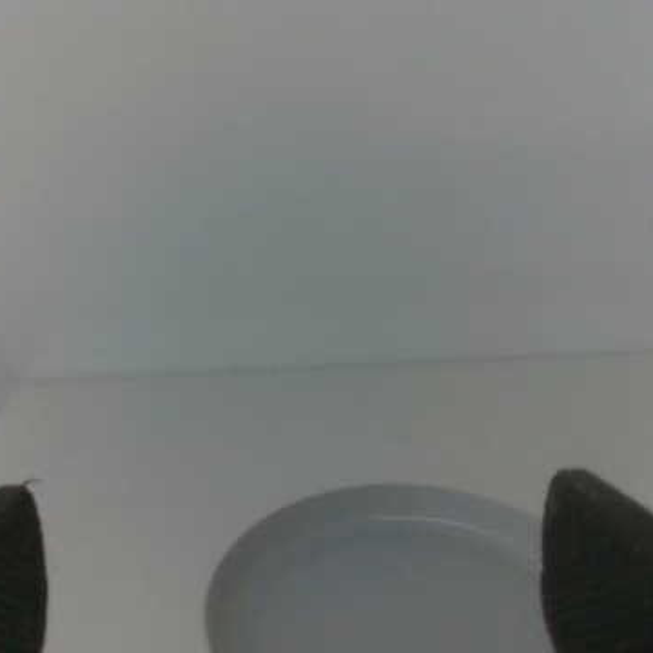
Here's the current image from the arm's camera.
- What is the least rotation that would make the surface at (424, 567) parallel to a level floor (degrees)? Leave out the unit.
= 1
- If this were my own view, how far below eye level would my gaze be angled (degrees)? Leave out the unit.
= 21
